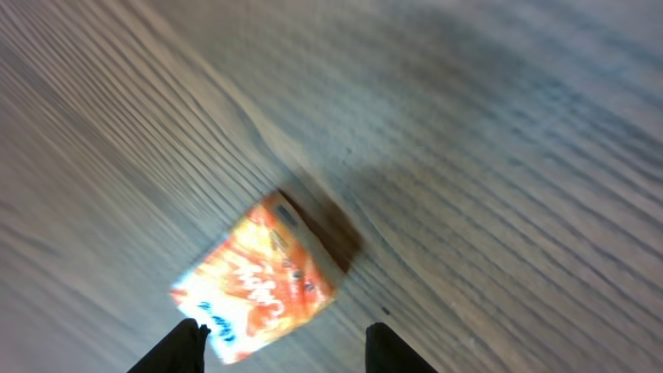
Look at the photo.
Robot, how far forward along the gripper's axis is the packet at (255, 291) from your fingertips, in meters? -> 0.065
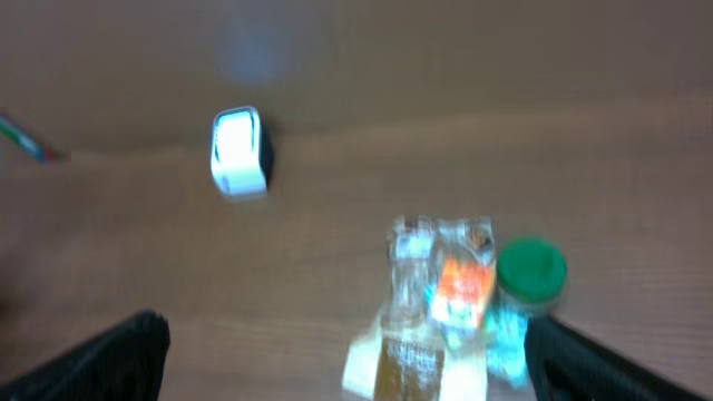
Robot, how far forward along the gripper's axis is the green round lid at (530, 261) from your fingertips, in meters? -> 0.237
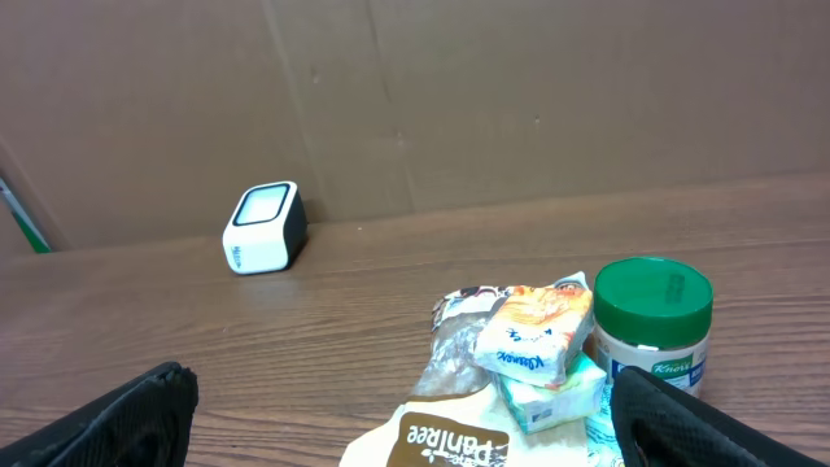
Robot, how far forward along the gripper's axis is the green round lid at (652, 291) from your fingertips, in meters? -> 0.147
